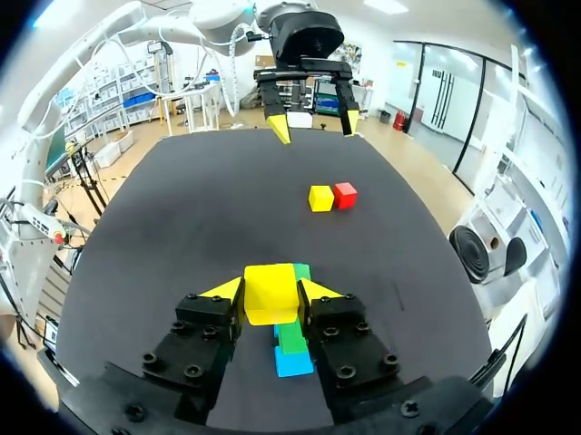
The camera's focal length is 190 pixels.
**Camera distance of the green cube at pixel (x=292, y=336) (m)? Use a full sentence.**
Relative to the camera, the green cube at pixel (x=292, y=336) sits at a depth of 0.117 m.

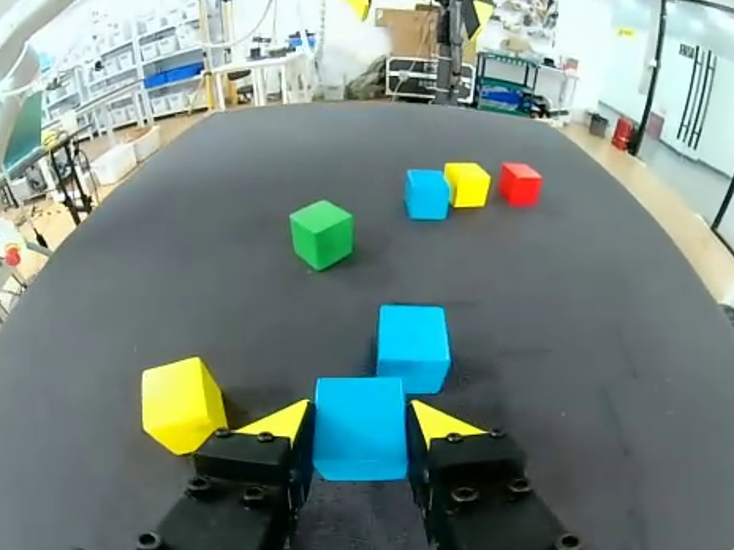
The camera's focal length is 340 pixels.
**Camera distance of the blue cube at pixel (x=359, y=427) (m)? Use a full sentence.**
Relative to the camera, the blue cube at pixel (x=359, y=427) sits at a depth of 0.094 m.

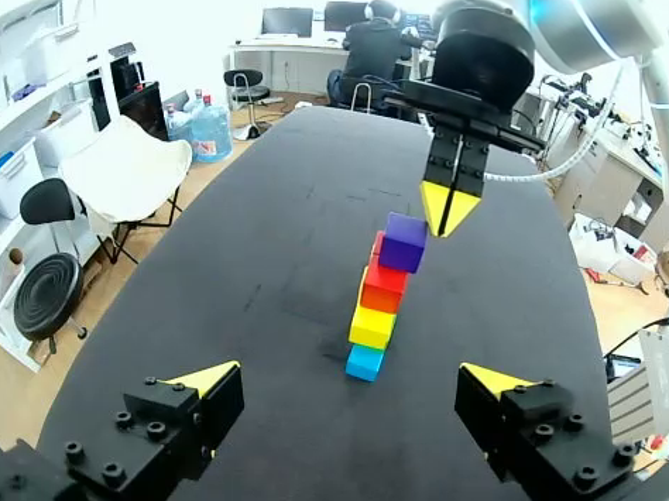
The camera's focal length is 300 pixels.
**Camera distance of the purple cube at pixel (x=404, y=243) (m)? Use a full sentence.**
Relative to the camera, the purple cube at pixel (x=404, y=243) sits at a depth of 0.202 m.

